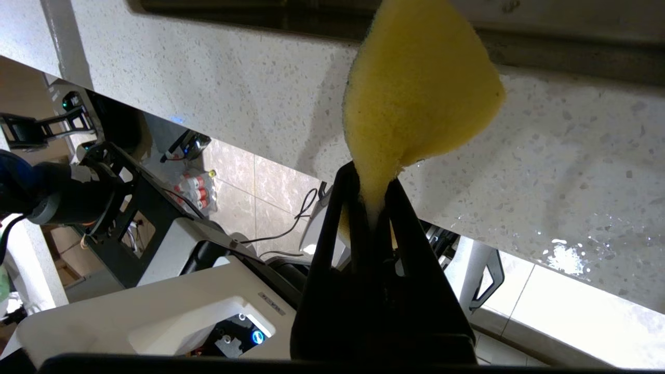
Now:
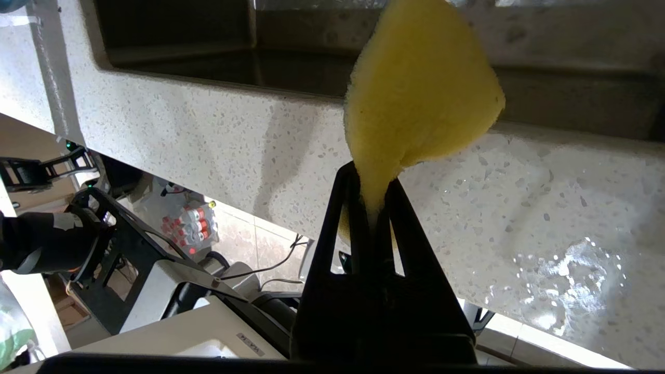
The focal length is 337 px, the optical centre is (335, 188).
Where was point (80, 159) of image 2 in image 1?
[77, 119]
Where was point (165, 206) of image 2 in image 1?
[165, 172]
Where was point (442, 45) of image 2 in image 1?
moved
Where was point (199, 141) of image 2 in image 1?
[242, 90]
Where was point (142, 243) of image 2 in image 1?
[160, 200]
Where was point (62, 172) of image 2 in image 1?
[58, 132]
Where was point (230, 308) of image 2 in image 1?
[250, 268]
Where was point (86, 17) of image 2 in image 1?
out of view
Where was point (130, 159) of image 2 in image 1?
[158, 110]
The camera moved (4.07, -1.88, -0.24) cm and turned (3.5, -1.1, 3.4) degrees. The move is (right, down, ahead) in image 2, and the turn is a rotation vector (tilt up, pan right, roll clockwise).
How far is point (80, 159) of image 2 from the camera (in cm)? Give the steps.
Same point in image 1: (77, 119)
Lens distortion: small
Without the rotation = (77, 119) rotated by (-3.5, 1.1, -3.4) degrees = (86, 156)
Shift in x = 86 - 80 = 6 px, too small to triangulate
Depth ≈ 209.2 cm
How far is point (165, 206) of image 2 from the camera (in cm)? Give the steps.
Same point in image 1: (165, 172)
Lens distortion: small
Without the rotation = (165, 172) rotated by (-3.5, 1.1, -3.4) degrees = (173, 202)
Shift in x = 173 - 165 = 8 px, too small to triangulate
Depth ≈ 195.0 cm
